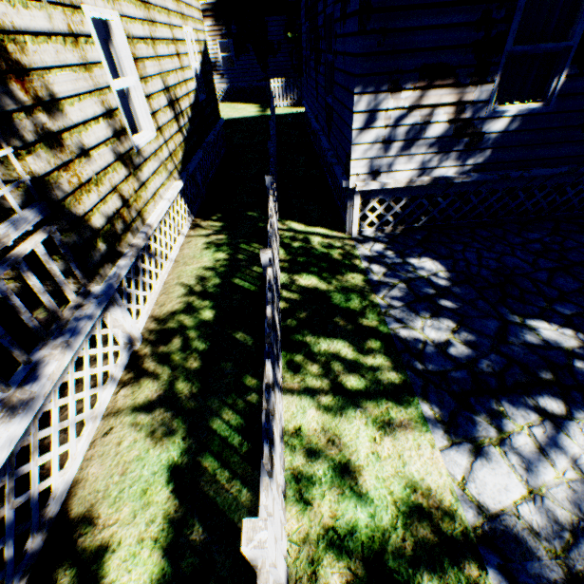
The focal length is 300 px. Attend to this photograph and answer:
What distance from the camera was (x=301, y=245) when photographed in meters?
5.92

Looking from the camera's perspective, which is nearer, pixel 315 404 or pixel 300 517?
pixel 300 517

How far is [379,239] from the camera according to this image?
19.3 feet

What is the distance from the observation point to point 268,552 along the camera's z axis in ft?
4.70

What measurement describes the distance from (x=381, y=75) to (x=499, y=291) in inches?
142

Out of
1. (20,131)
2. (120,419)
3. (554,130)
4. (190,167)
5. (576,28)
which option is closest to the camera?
(20,131)

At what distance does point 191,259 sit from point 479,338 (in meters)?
4.86

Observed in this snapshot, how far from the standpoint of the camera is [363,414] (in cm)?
320

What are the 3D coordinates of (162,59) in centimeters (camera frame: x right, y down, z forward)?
(-250, -452, 588)

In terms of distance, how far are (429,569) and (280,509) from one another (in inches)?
47.2

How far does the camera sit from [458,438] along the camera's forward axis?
9.64 feet

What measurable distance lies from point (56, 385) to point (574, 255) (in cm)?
739

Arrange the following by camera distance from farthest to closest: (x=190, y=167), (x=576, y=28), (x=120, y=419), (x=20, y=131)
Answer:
(x=190, y=167) > (x=576, y=28) > (x=120, y=419) > (x=20, y=131)

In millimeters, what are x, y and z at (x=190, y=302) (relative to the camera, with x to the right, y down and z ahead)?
(-1604, 164, 4813)

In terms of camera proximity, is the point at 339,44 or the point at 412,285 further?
the point at 339,44

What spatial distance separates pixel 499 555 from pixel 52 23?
6109 millimetres

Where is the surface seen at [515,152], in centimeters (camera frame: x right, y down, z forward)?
(380, -237, 514)

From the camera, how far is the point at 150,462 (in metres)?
2.97

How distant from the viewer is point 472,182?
18.2 feet

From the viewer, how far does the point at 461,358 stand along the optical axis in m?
3.64

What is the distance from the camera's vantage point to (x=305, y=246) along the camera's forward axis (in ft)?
19.3

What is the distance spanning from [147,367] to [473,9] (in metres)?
6.29

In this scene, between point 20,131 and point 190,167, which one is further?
point 190,167
